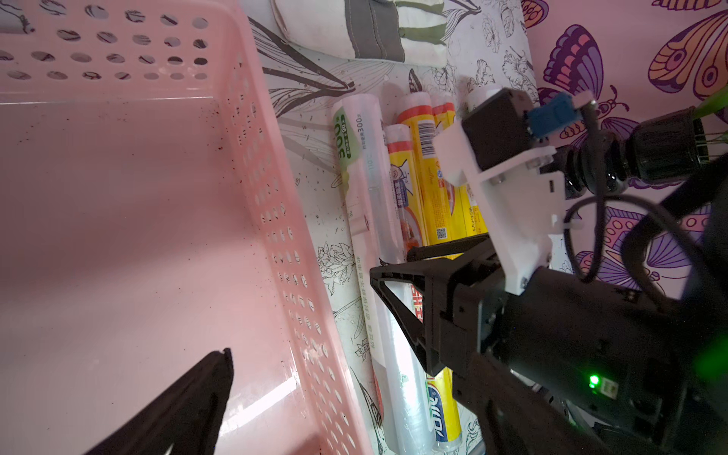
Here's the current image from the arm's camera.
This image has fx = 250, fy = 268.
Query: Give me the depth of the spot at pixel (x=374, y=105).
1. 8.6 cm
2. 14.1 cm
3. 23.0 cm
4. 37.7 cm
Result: 3
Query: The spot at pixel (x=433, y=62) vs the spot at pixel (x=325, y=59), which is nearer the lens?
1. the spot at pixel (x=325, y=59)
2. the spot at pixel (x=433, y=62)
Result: 1
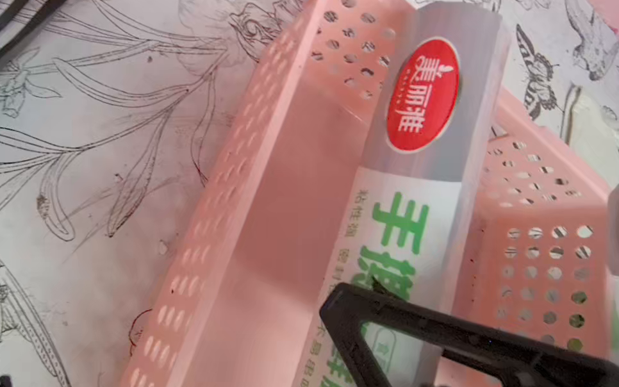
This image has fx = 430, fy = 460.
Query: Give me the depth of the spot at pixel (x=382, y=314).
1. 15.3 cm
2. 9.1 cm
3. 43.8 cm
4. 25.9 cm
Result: 1
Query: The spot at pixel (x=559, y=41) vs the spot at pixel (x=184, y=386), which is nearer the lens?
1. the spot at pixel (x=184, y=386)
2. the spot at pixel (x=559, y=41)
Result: 1
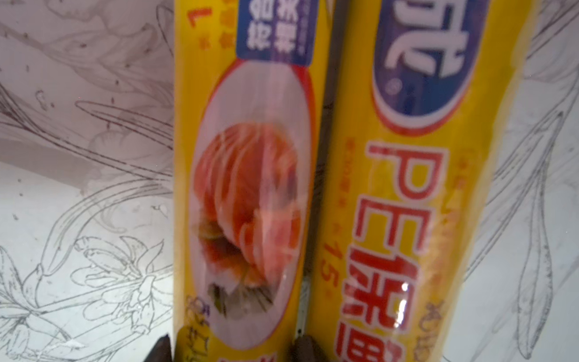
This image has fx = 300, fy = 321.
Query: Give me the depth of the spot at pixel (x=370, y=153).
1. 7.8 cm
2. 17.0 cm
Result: 1
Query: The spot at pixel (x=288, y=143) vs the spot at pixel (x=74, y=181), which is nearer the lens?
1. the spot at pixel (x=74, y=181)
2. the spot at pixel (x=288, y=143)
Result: 2
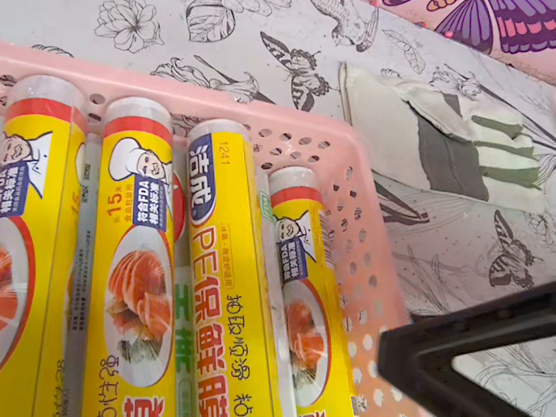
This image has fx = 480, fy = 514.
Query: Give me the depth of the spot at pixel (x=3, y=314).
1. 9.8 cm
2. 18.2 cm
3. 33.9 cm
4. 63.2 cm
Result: 2
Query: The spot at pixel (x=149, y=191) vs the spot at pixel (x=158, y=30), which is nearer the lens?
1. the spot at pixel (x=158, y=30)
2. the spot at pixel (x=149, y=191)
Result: 2
